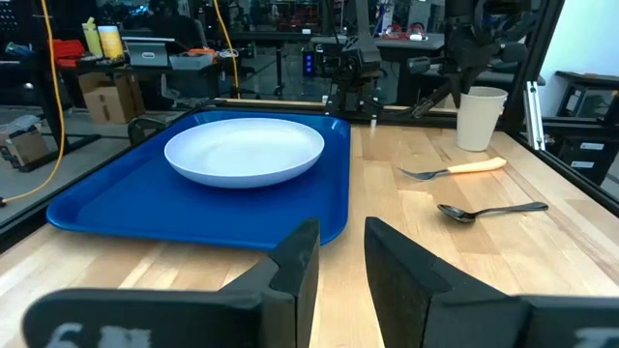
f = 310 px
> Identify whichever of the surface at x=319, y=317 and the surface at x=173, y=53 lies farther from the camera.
surface at x=173, y=53
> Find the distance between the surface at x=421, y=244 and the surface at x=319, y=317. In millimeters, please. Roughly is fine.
152
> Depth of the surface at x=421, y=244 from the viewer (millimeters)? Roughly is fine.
351
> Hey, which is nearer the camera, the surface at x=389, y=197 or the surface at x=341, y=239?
surface at x=341, y=239
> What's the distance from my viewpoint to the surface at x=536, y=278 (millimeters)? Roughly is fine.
307
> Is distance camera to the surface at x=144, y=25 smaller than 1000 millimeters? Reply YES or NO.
NO
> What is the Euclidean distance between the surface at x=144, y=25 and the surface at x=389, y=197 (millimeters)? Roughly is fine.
2547
